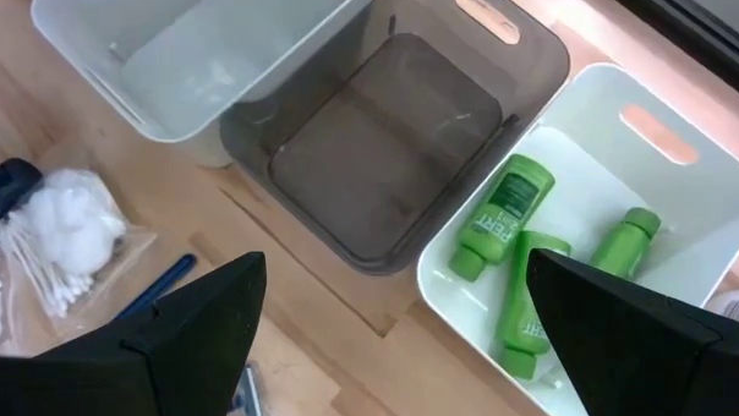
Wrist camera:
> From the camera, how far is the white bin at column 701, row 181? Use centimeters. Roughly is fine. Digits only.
26
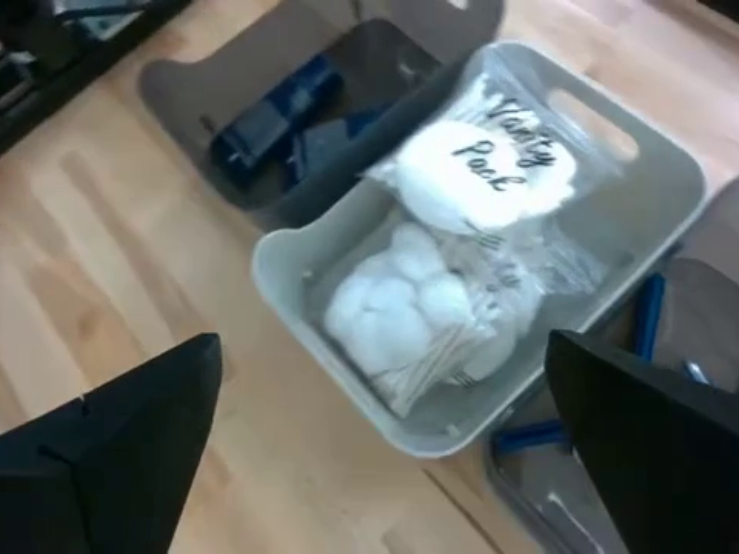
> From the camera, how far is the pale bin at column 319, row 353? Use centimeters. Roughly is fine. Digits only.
24
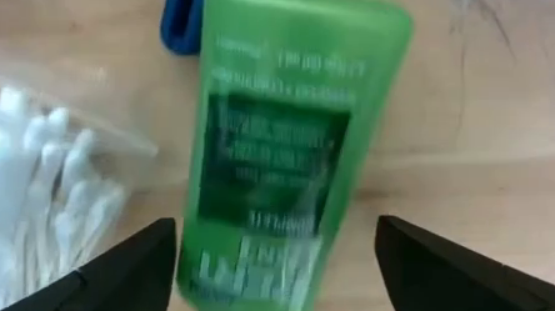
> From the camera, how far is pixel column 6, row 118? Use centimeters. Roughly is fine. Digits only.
9
